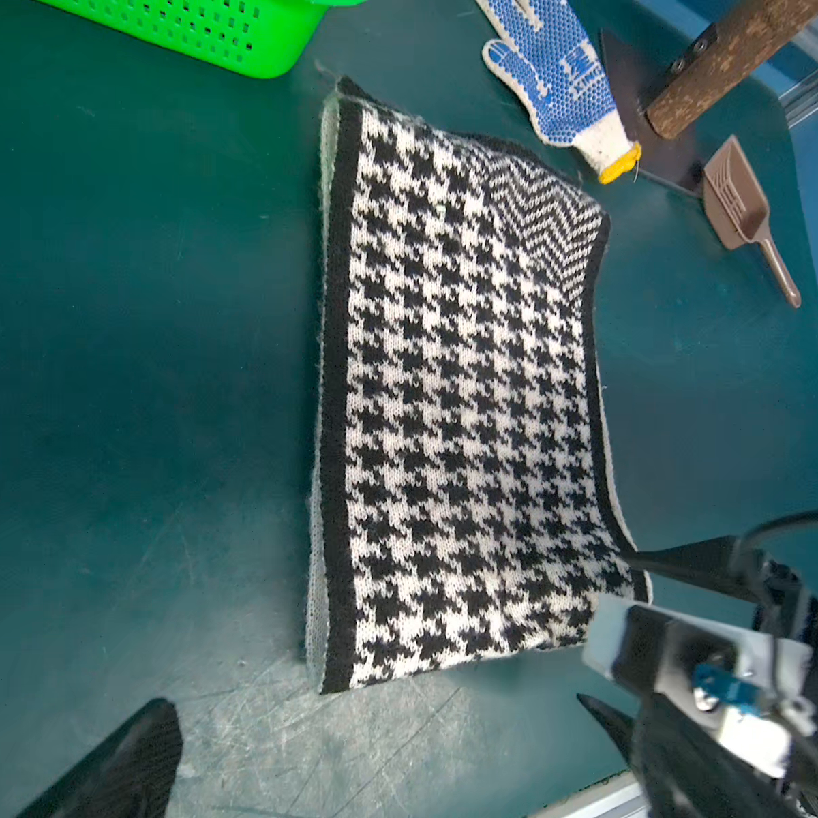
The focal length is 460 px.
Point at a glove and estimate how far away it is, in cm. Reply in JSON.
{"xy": [543, 61], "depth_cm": 39.0}
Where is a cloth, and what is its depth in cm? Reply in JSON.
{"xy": [470, 535], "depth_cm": 28.6}
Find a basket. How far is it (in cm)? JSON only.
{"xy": [247, 35], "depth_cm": 24.6}
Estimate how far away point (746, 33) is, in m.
0.388
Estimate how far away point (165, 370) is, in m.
0.242
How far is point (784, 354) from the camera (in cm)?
53.8
